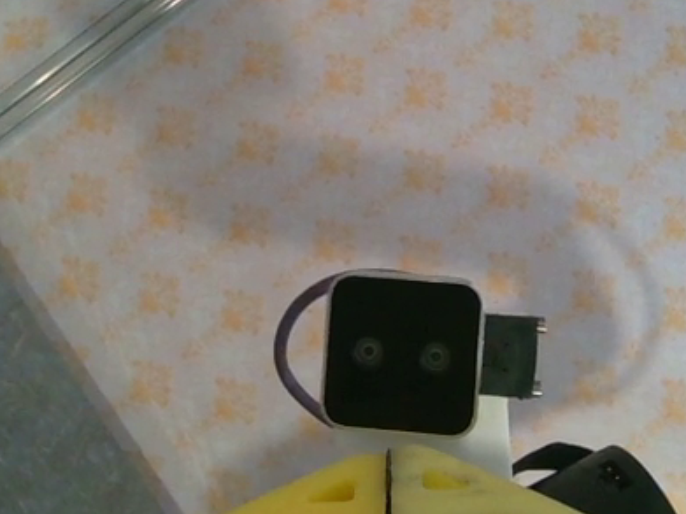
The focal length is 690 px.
[request] Could you estimate how far the surface at x=155, y=464 is from the camera? In millimeters, please. Return JSON.
[reply] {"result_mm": 737}
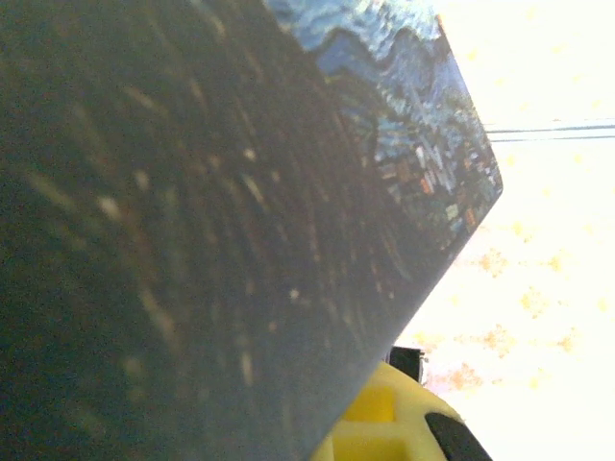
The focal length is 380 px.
[request] Could you estimate how far the surface at x=545, y=69 is from the camera? In millimeters, please. Return JSON.
[reply] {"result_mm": 620}
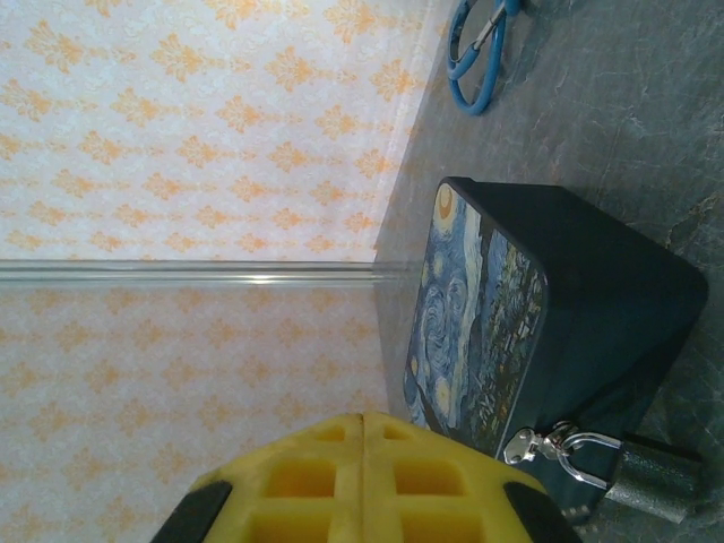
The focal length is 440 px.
[request] Could you estimate how far the surface at x=680, y=508 is from the camera? In millimeters, please. Return JSON.
[reply] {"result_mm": 180}
